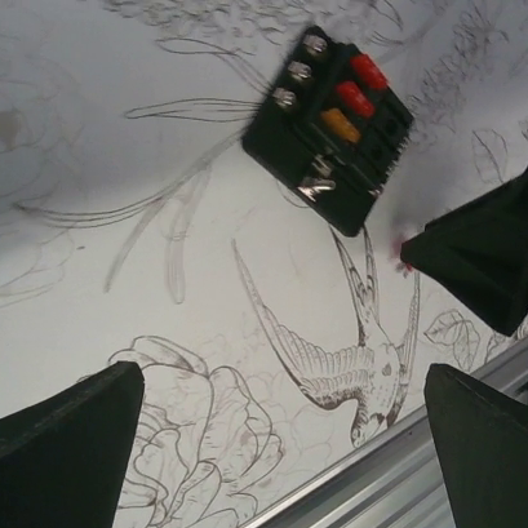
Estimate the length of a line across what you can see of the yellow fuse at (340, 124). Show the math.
Actual size ≈ 2.0 cm
Endpoints: (327, 111), (357, 141)
Apparent size = √((357 - 327)² + (141 - 111)²) = 42 px
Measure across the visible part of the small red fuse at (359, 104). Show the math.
Actual size ≈ 2.1 cm
Endpoints: (341, 82), (370, 117)
Apparent size = √((370 - 341)² + (117 - 82)²) = 45 px
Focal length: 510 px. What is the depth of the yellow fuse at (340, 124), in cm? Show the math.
Distance = focal length · actual size / apparent size = 510 · 2.0 / 42 = 24.3 cm
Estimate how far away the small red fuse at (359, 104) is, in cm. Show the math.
Distance = focal length · actual size / apparent size = 510 · 2.1 / 45 = 23.8 cm
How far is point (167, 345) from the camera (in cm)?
23.8
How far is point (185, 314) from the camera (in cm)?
23.9
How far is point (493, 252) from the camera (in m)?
0.248
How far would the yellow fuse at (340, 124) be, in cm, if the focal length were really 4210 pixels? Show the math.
Distance = focal length · actual size / apparent size = 4210 · 2.0 / 42 = 200.5 cm
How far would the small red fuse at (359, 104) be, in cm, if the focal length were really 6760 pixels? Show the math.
Distance = focal length · actual size / apparent size = 6760 · 2.1 / 45 = 315.5 cm
